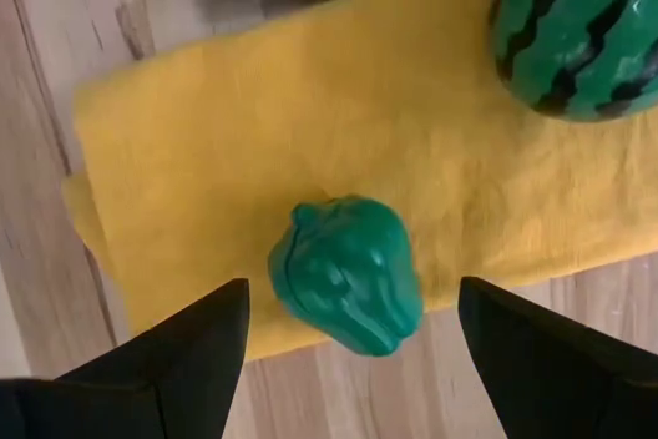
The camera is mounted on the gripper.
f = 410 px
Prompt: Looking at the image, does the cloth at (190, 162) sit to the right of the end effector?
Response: No.

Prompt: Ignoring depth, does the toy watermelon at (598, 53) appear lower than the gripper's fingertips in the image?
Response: No.

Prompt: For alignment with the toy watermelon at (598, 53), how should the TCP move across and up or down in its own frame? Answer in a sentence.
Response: To line the gripper up with the toy watermelon at (598, 53) in its own frame, it should move 5.7 centimetres to the right and 6.1 centimetres up.

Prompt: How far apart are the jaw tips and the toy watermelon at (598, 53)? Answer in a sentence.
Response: Measured from the fingertips, the toy watermelon at (598, 53) is 8.4 centimetres away.

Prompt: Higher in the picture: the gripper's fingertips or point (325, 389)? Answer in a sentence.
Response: The gripper's fingertips are higher in the picture.

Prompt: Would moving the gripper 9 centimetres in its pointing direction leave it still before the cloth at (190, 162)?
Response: No.

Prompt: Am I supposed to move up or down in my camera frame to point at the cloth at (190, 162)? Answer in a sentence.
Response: Going by the hand-eye camera, the hand must shift toward the cloth at (190, 162) up.

